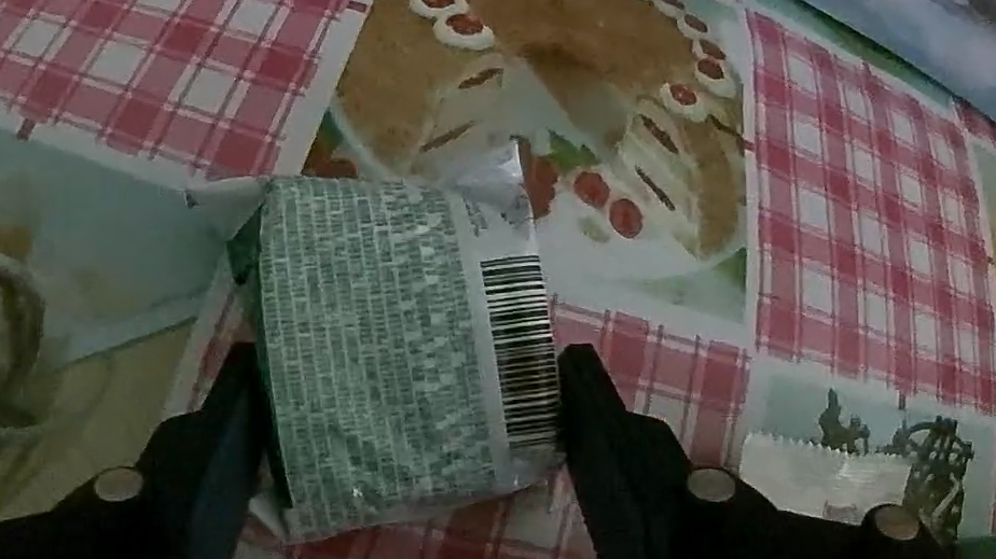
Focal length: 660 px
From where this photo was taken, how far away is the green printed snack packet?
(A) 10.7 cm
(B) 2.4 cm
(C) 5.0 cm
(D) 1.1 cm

A

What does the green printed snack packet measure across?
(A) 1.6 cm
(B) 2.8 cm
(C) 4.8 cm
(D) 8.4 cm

C

